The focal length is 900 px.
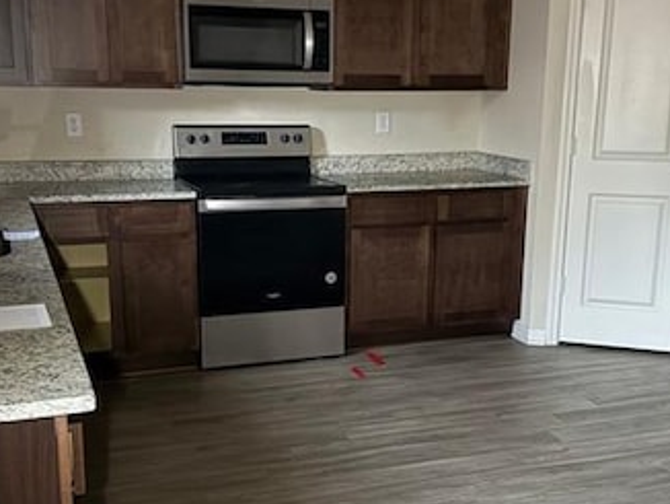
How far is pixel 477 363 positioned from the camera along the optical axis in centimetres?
458

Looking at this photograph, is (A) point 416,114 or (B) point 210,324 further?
(A) point 416,114

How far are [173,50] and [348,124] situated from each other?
1.16m

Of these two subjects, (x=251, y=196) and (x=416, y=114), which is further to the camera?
(x=416, y=114)

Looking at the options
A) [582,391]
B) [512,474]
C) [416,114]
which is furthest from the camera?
[416,114]

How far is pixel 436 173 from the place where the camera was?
204 inches

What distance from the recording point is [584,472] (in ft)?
10.9

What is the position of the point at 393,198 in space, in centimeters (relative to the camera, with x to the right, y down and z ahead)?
(30, -27, 465)

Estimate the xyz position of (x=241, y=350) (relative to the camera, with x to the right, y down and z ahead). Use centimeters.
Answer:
(-46, 49, 444)

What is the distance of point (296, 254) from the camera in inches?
175

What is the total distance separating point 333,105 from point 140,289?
5.10 ft

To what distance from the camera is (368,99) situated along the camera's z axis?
200 inches

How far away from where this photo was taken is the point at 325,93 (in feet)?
16.4

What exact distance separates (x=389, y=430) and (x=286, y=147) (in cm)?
182

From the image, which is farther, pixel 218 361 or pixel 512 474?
pixel 218 361

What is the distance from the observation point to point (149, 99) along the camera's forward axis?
4.66 meters

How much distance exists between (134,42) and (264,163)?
0.94m

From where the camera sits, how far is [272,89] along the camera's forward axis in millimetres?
4879

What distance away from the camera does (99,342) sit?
4.24m

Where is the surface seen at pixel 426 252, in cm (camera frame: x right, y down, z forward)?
(48, 0, 477)

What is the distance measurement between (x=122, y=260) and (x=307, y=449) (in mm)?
1333

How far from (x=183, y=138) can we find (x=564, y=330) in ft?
7.46

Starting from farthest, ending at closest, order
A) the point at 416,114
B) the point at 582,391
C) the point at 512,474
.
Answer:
the point at 416,114 > the point at 582,391 > the point at 512,474
